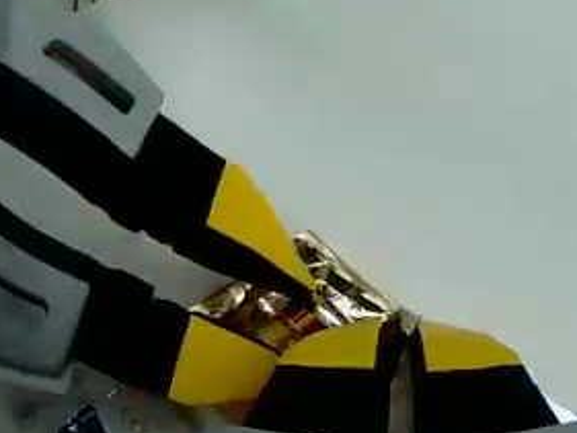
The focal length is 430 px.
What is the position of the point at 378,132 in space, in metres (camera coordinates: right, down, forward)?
(0.040, -0.038, 0.189)

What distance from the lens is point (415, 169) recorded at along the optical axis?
6.79 inches

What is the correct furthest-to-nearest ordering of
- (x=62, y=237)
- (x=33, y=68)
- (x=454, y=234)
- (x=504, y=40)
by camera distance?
(x=504, y=40), (x=62, y=237), (x=454, y=234), (x=33, y=68)

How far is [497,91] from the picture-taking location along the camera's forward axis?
0.198 meters

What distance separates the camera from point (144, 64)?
25.2cm

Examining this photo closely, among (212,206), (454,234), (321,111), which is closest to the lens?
(212,206)

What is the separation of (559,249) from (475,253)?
33 millimetres

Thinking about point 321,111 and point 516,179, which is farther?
point 321,111

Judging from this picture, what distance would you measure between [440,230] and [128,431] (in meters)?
0.130

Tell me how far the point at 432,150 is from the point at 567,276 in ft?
0.260

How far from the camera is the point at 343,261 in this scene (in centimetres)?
15.1

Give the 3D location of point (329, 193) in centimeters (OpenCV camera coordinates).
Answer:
(1.6, -0.9, 17.1)

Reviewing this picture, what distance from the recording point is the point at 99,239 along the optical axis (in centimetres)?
17.1

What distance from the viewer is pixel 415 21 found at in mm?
250

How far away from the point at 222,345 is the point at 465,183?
11.7 cm

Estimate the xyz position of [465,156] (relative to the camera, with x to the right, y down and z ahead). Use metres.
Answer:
(0.075, -0.025, 0.173)

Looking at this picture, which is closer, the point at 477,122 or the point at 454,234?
the point at 454,234

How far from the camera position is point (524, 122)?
0.181 metres

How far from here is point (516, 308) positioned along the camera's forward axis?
128 mm

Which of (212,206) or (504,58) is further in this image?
(504,58)

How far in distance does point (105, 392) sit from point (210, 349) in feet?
0.210

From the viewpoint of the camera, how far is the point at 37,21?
8.5 cm

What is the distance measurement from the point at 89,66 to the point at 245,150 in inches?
4.03
